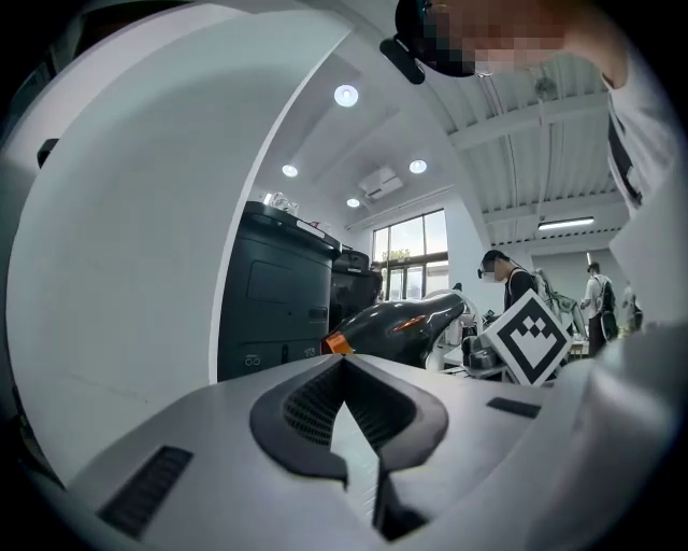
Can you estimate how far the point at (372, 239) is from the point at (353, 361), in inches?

Approximately 318.7 inches

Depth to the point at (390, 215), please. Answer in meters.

Approximately 6.696 meters

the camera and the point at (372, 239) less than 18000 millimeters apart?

Yes

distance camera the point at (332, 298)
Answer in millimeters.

Approximately 1169 millimeters

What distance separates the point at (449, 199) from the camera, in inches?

Approximately 195.3 inches

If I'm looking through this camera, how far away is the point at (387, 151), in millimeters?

Approximately 4334 millimeters

